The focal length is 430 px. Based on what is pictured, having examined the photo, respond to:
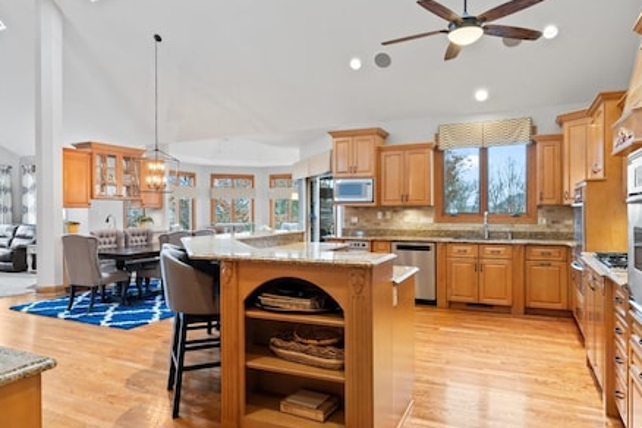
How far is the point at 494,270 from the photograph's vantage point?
5363 mm

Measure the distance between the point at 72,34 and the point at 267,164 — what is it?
5668mm

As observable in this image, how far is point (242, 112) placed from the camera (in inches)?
295

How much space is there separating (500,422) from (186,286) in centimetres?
214

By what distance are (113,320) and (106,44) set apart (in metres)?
4.44

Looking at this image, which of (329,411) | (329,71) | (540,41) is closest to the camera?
(329,411)

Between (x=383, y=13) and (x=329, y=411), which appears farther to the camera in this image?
(x=383, y=13)

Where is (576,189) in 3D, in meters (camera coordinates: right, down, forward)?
(2.63, -0.25, 4.42)

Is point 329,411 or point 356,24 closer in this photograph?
point 329,411

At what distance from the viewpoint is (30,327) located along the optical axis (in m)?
4.70

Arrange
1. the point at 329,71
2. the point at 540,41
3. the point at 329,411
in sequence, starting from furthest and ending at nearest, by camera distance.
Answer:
the point at 329,71 > the point at 540,41 > the point at 329,411

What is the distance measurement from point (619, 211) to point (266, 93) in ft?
16.7

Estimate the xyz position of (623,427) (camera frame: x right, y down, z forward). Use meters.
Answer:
(1.80, 1.27, 2.56)

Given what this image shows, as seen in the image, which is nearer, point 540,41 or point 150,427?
point 150,427

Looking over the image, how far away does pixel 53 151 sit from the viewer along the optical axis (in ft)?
20.6

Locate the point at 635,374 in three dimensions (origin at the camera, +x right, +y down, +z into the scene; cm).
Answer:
(157, 80, 214)

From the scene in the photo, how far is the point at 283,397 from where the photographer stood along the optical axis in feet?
8.59

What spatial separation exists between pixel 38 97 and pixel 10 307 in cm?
298

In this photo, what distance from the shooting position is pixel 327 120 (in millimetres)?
7026

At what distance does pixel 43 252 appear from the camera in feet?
21.0

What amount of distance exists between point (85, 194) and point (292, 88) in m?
4.51

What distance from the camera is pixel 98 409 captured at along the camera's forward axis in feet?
9.16

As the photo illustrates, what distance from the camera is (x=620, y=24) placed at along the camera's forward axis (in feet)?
15.5
